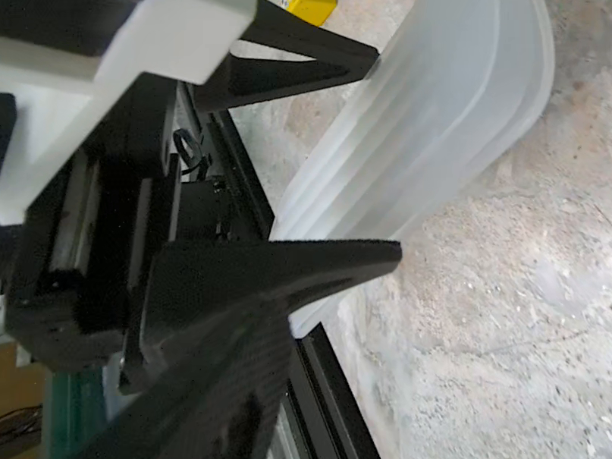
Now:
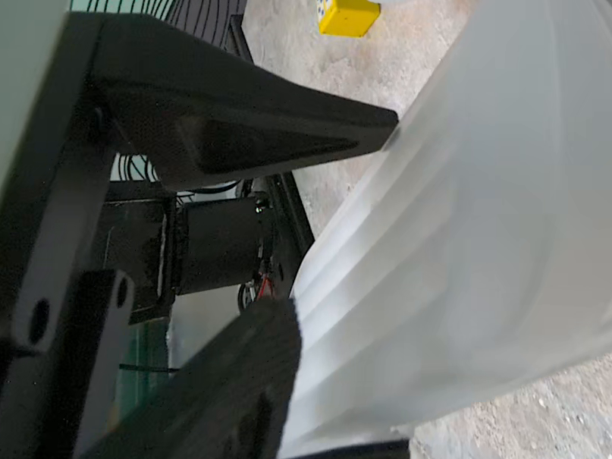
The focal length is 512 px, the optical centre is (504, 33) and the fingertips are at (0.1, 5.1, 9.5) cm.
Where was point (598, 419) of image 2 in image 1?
[510, 283]
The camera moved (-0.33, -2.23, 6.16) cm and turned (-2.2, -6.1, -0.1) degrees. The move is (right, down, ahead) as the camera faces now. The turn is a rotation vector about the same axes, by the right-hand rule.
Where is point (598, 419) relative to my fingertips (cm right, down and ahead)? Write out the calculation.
Same point in image 1: (510, 283)
Lens distortion: small
Corrected for the turn = (510, 283) rotated by (2.2, 6.1, 0.1) degrees = (564, 261)
Disparity in y = 261 - 419 = -158 px
Pixels from centre = 261 - 33 = 228 px
Depth = (focal length · move down - pixels from centre · move ahead) / disparity = (512 · (-2.23) - 228 · 6.16) / (-158) = (-1141.76 - 1404.48) / (-158) = -2546.24 / (-158) = 16.1 cm
Right of the camera ≈ 3.0 cm
Down from the camera ≈ 11.4 cm
From the fingertips = (right, down, depth) - fingertips = (3.0, 11.4, 16.1) - (0.1, 5.1, 9.5) = (2.9, 6.3, 6.6) cm
Between the fingers? no
